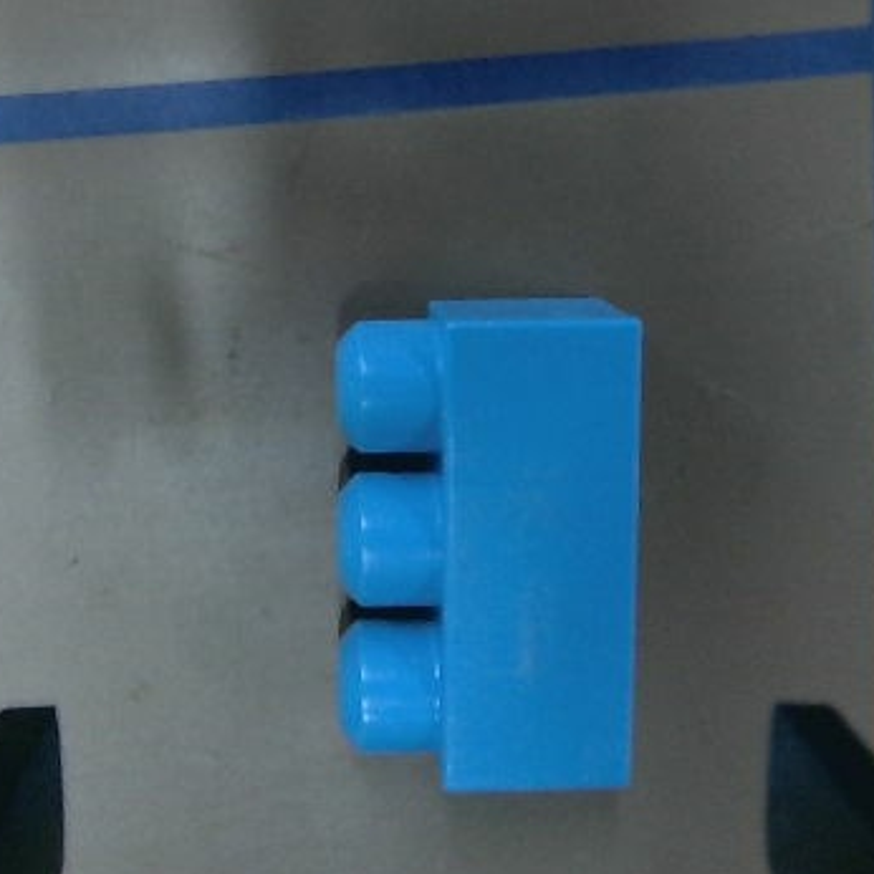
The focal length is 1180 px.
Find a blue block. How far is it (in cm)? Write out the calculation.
Location: (514, 539)
Endpoints: (339, 545), (637, 545)
Apparent size = 637 - 339 = 298 px
True size ≈ 5.6 cm
Distance = focal length × true size / apparent size = 1180 × 5.6 / 298 = 22.2 cm
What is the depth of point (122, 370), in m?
0.248
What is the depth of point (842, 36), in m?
0.242
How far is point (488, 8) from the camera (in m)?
0.239
